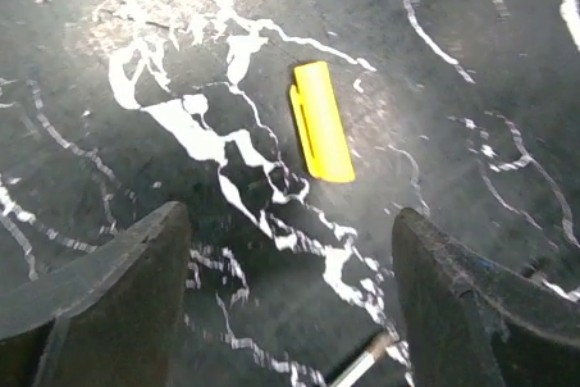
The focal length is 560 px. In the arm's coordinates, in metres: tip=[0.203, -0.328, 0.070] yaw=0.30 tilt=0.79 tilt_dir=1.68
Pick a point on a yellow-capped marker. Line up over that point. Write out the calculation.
Yellow-capped marker: pixel (316, 114)
Spot straight below the gripper: (263, 187)
Gap right in the picture: about 0.017 m
Gap up in the picture: about 0.026 m
Picture right, in the arm's axes = (cos(yaw), sin(yaw)) = (cos(0.30), sin(0.30)) = (0.955, 0.296)
Picture up, in the arm's axes = (-sin(yaw), cos(yaw)) = (-0.296, 0.955)
Move = gap right * picture right + gap up * picture up = 0.017 * (0.955, 0.296) + 0.026 * (-0.296, 0.955) = (0.009, 0.030) m
Goal = tip + move = (0.203, -0.328) + (0.009, 0.030) = (0.212, -0.298) m
Length of the move = sqrt(0.009^2 + 0.030^2) = 0.031 m
Lined up to begin with (within 0.02 m)? 0.031 >= 0.02, so no
